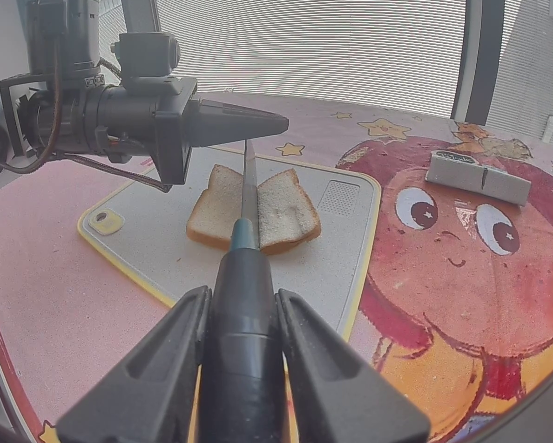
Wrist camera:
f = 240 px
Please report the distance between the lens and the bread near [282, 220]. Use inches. 7.3 in
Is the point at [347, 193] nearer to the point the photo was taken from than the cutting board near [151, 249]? no
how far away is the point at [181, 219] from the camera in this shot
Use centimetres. 20.4 cm
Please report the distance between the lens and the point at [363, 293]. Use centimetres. 15.8 cm
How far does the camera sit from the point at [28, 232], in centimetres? 18.8 cm
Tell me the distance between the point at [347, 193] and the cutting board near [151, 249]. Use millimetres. 180 mm
